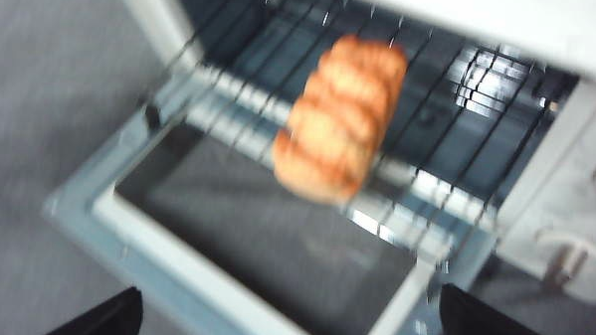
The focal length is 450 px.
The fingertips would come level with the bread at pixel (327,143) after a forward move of 5.4 inches.
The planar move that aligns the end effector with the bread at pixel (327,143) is 0.8 inches right and 0.3 inches up.
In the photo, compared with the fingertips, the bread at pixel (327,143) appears higher.
